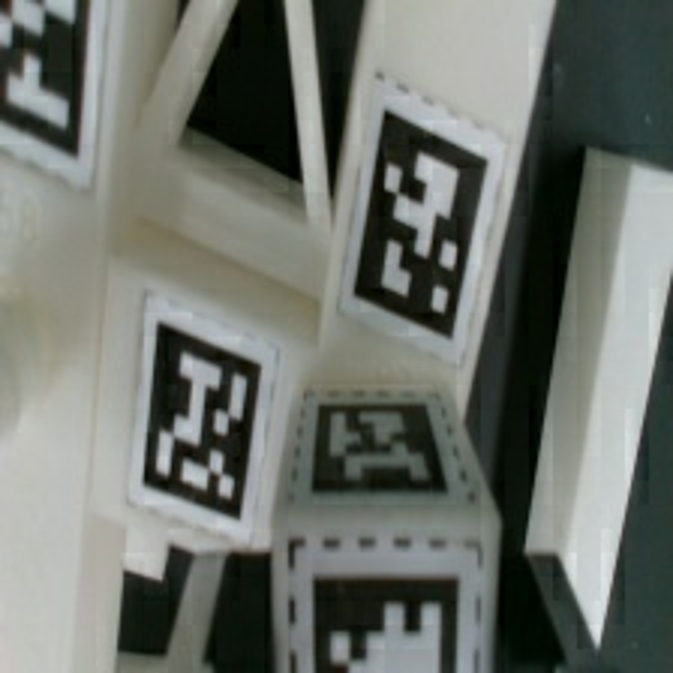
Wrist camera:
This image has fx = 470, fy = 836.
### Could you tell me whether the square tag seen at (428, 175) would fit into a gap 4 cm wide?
yes

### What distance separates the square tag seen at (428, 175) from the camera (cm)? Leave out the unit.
8.6

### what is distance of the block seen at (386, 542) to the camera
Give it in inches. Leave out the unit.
2.4

